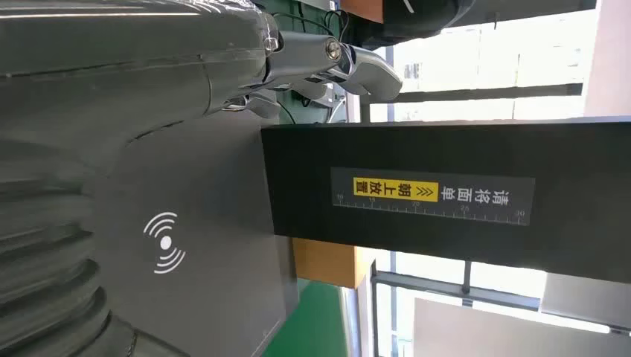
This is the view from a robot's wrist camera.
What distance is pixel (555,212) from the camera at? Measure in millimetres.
Looks like 295mm.
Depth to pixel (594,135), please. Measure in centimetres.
Estimated at 26.7cm.
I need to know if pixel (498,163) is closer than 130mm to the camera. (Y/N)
N
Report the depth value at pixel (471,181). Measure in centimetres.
I'd say 31.8cm.
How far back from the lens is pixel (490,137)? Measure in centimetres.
Somewhere near 30.0cm.
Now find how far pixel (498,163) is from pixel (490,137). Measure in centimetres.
2.6cm or so.
